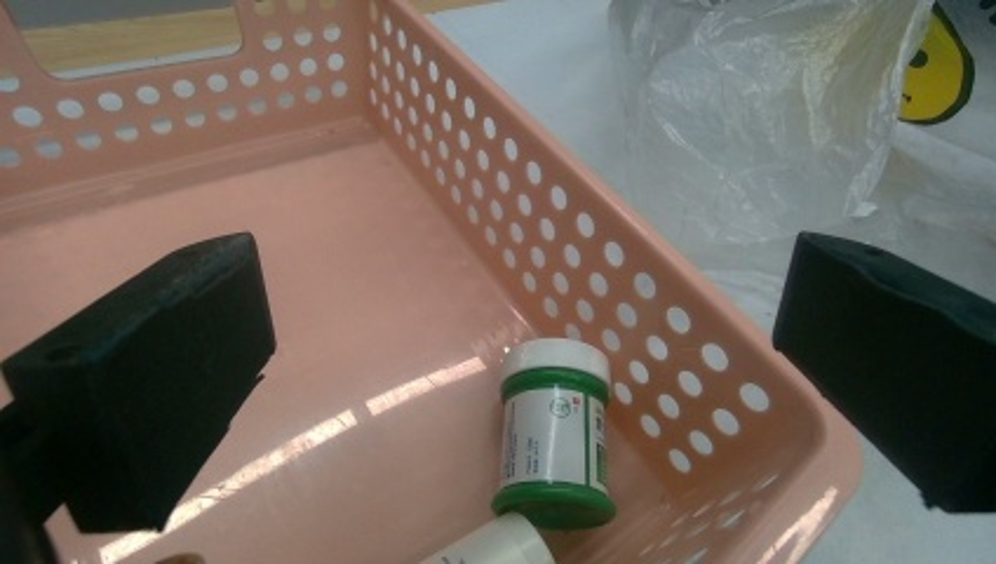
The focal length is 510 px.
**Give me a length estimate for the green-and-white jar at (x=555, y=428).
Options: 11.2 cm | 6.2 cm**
6.2 cm

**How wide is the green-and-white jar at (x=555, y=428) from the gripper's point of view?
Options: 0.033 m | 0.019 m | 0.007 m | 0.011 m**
0.033 m

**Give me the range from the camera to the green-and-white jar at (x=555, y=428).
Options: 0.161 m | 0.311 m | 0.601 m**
0.161 m

